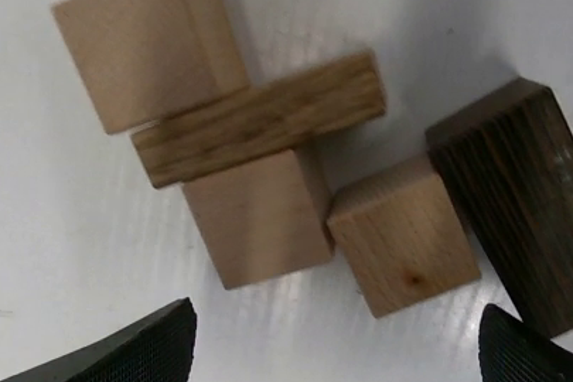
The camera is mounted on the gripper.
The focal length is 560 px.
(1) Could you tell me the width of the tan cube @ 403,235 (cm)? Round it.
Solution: 3 cm
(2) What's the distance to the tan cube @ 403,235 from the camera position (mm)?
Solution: 133 mm
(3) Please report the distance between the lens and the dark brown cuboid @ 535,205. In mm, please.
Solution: 129 mm
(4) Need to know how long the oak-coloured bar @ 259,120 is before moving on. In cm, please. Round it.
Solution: 6 cm
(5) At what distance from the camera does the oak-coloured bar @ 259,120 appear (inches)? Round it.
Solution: 5 in
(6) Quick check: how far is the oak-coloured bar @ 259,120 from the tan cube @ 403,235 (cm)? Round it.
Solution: 4 cm
